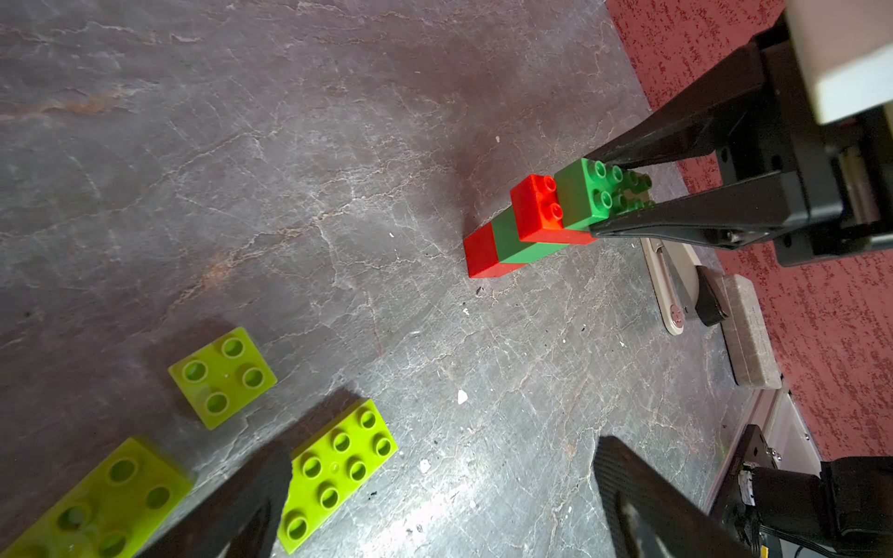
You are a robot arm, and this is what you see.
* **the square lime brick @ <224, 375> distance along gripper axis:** 47 millimetres.
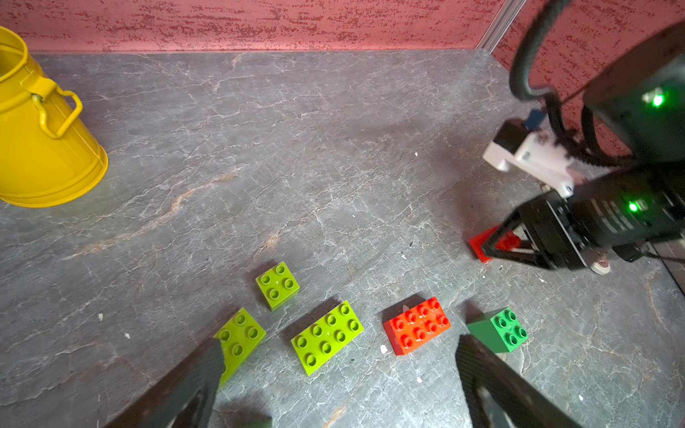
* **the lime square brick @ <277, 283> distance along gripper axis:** 118 millimetres.
